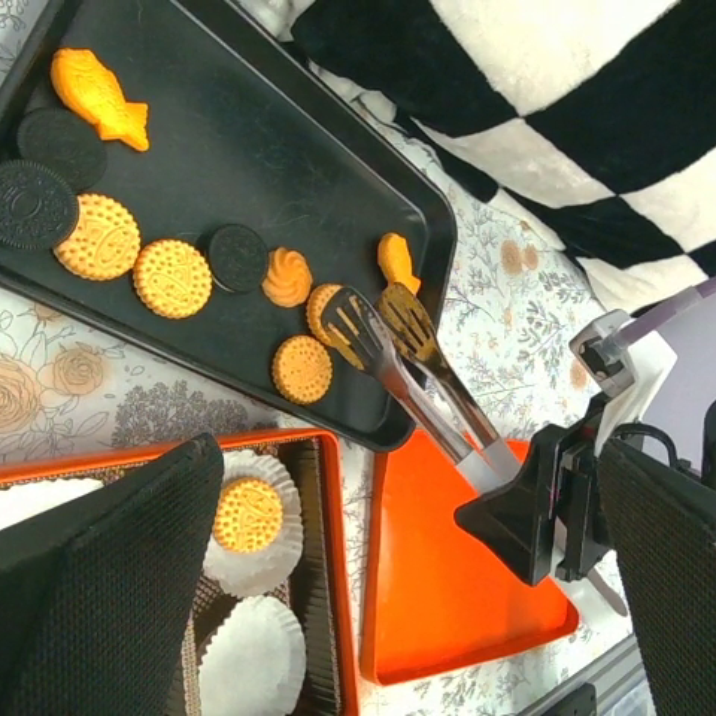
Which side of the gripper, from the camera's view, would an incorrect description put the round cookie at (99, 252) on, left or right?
Right
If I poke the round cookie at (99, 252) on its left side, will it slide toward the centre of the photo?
Yes
